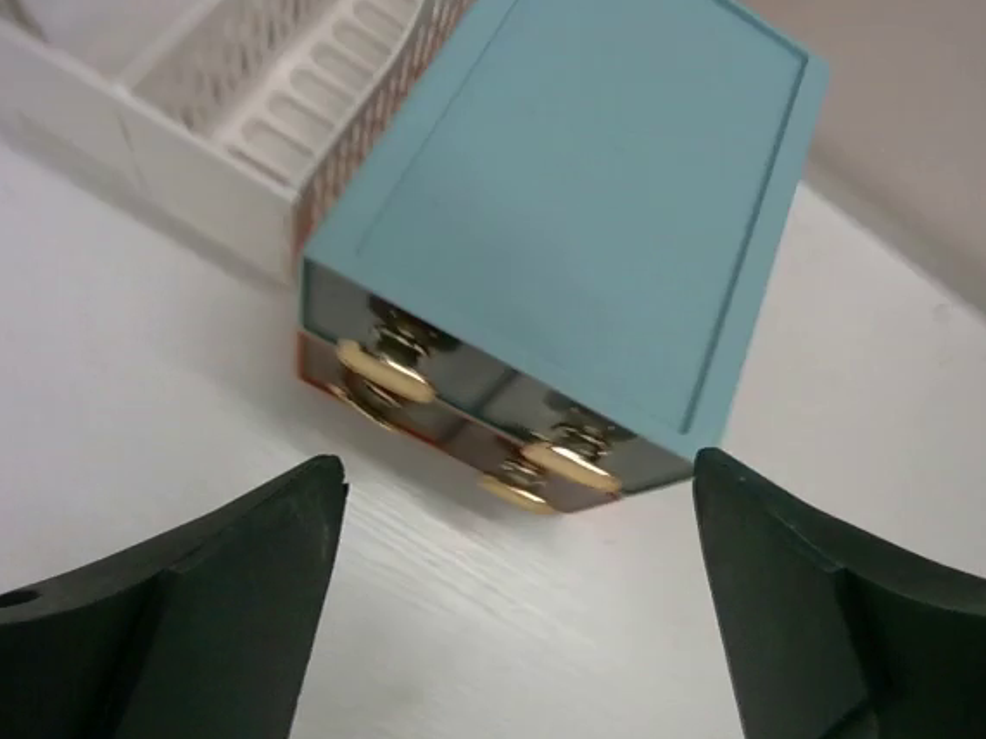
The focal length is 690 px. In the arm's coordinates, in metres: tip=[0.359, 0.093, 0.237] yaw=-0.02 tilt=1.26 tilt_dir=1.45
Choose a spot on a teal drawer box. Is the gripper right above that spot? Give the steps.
Teal drawer box: at (575, 201)
Going straight down, the gripper lands at: (401, 566)
Offset right in the picture ≈ 0.041 m
Offset up in the picture ≈ 0.121 m
Picture right, in the arm's axes = (cos(yaw), sin(yaw)) = (cos(-0.02), sin(-0.02)) = (1.000, -0.020)
Picture up, in the arm's axes = (-sin(yaw), cos(yaw)) = (0.020, 1.000)
Move = offset right × picture right + offset up × picture up = 0.041 × (1.000, -0.020) + 0.121 × (0.020, 1.000) = (0.043, 0.120) m
Target = tip + move = (0.359, 0.093) + (0.043, 0.120) = (0.402, 0.213) m
Length of the move = √(0.043² + 0.120²) = 0.127 m
Lined up (within 0.02 m)? 0.127 ≥ 0.02, so no
